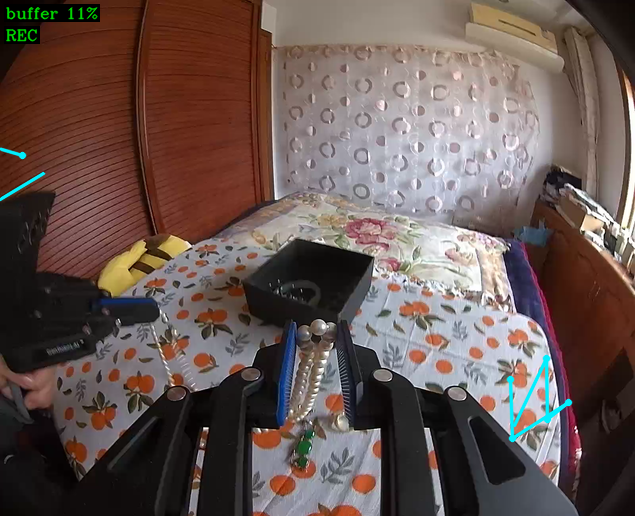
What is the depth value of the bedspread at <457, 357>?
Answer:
24.3 cm
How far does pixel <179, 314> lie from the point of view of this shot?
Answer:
31.1 cm
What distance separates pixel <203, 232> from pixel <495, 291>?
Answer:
131.5 cm
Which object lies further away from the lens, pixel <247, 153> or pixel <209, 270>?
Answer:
pixel <247, 153>
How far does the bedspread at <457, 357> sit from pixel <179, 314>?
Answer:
37.4 cm
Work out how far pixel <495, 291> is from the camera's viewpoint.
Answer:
76.1 cm
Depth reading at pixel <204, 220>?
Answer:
108.5 cm
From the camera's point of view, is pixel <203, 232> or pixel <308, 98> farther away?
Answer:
pixel <308, 98>
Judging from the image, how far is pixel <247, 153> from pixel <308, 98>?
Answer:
112.2 cm
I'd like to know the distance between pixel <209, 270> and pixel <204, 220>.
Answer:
79.6 cm
